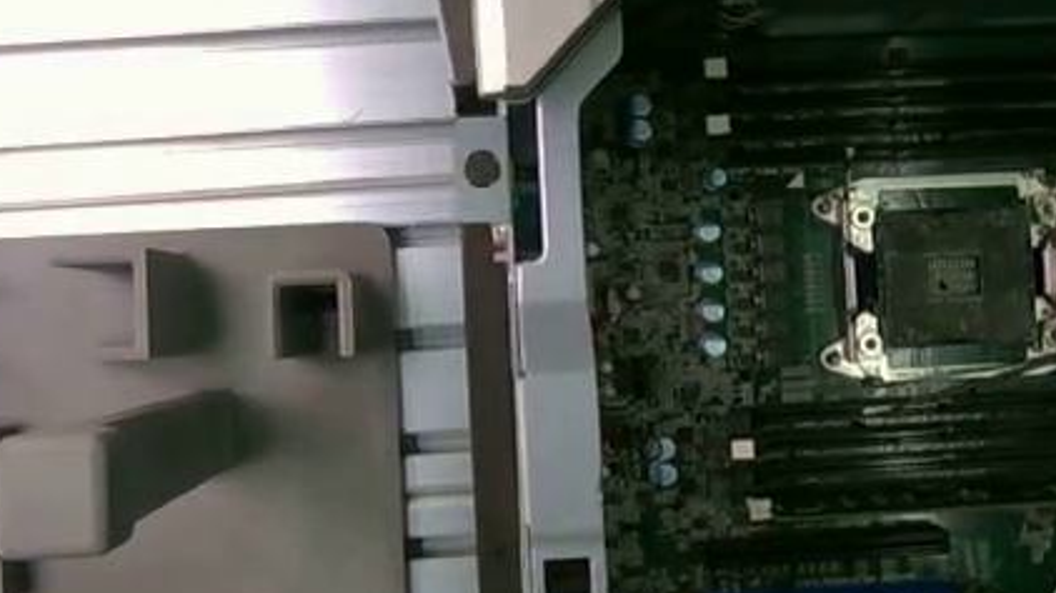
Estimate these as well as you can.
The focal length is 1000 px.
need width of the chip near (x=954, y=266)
Around 5.8 cm.
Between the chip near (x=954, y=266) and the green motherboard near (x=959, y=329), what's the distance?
Around 2.3 cm.
